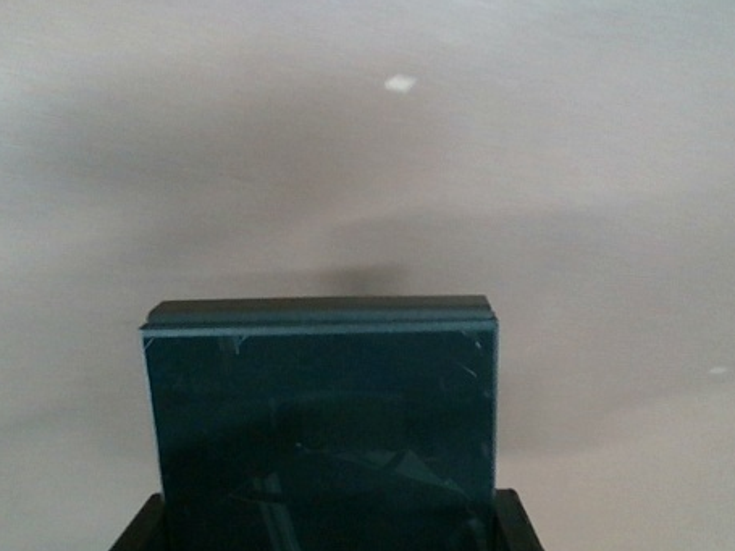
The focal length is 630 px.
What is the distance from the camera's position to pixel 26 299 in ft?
0.61

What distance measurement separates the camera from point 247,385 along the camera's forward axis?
0.400 feet

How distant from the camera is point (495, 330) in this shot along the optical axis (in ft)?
0.39

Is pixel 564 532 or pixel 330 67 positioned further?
pixel 564 532

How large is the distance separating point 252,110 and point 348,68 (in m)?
0.03

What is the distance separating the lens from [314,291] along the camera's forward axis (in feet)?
0.61

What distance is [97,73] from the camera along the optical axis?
0.536 ft

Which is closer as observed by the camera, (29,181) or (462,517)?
(462,517)

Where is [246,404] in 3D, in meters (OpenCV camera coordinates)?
(-0.024, 0.026, 0.123)

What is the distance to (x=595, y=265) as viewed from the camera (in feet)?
0.60

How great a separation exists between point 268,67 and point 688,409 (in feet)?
0.55

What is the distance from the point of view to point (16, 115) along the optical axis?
0.17m

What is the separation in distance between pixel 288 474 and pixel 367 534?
21mm

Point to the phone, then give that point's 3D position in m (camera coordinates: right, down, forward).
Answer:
[323,475], at (-0.009, 0.041, 0.127)

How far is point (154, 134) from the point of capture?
16.9 cm

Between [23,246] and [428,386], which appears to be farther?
[23,246]

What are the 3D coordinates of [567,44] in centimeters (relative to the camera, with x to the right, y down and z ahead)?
(5.2, -6.0, 16.1)

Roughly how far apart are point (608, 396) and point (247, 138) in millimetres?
136
